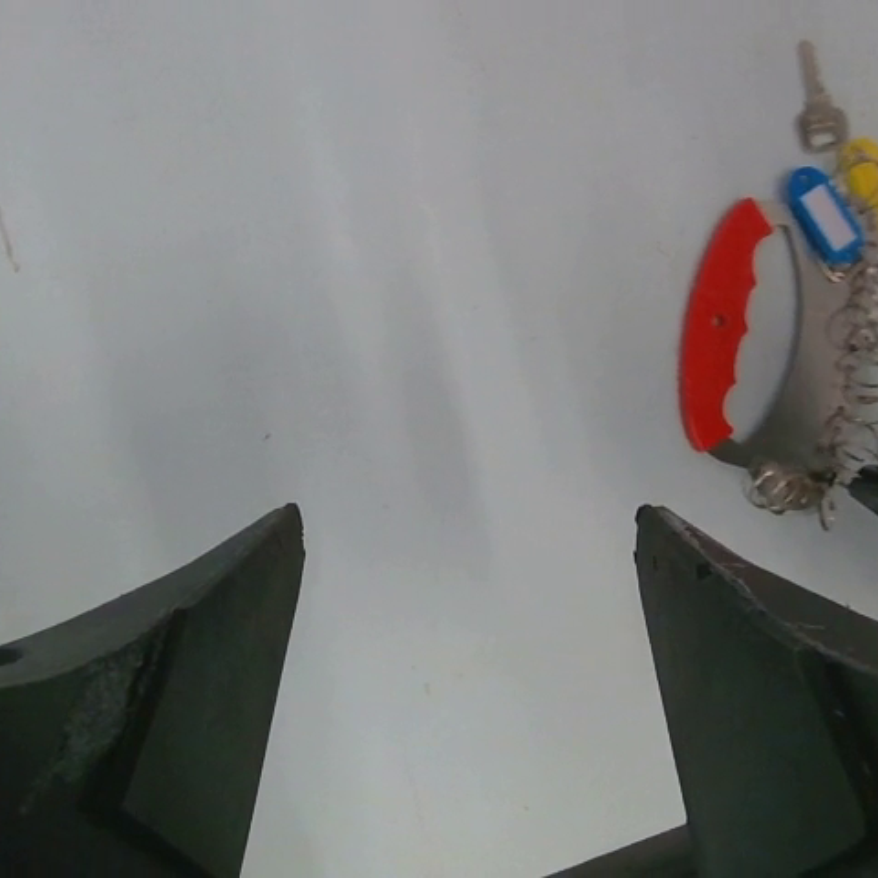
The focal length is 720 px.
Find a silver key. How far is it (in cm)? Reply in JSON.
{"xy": [822, 123], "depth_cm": 33.4}
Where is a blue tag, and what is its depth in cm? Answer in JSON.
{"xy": [825, 218], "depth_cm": 32.9}
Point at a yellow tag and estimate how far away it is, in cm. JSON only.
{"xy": [869, 178], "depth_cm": 33.6}
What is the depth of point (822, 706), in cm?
7.4
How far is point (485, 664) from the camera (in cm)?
30.2
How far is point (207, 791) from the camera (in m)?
0.10
